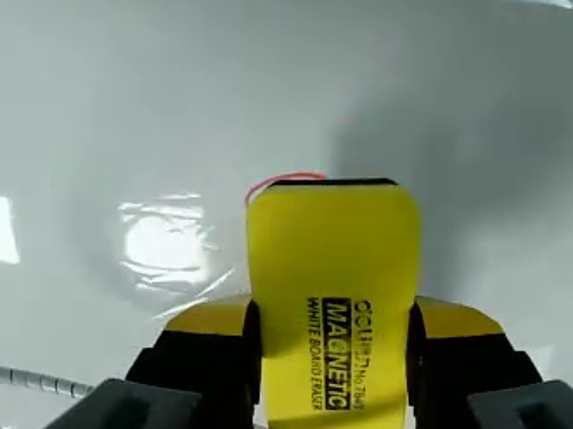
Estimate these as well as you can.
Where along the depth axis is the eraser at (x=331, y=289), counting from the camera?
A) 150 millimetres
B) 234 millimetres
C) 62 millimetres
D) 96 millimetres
D
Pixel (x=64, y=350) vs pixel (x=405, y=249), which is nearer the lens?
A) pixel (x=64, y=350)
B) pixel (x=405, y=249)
B
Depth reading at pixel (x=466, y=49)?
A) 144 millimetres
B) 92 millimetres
A
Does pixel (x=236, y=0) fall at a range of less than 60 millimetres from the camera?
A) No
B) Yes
A
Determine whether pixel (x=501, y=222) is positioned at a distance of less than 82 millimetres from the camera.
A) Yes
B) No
B
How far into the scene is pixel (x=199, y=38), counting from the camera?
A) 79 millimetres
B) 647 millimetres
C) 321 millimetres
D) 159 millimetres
D
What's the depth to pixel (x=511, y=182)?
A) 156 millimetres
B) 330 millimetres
A
